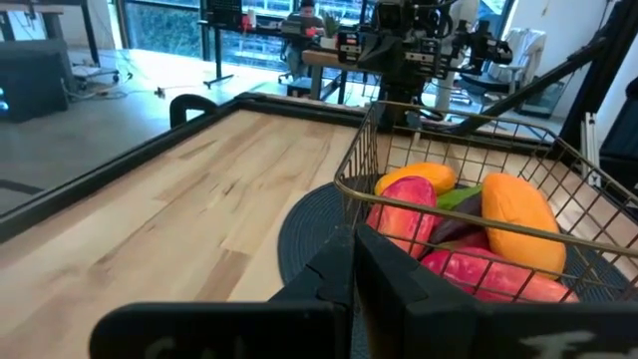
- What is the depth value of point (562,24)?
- Around 11.1 ft.
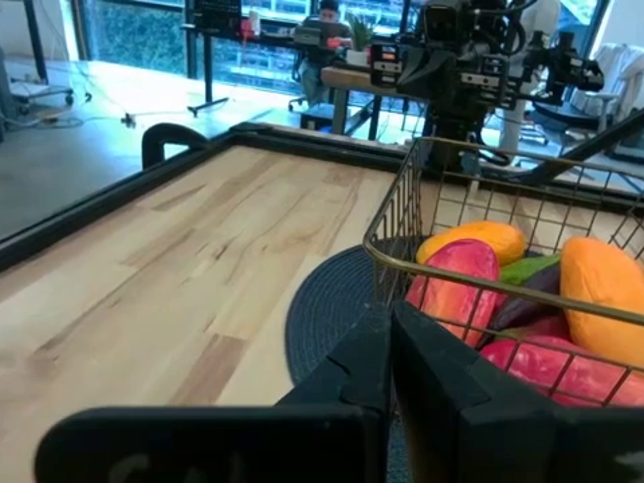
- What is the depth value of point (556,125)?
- Around 10.4 ft.
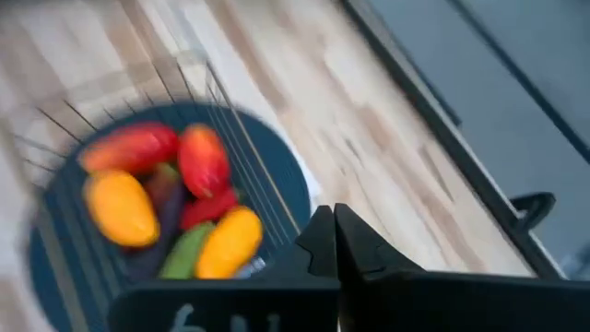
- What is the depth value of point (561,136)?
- Around 5.4 ft.
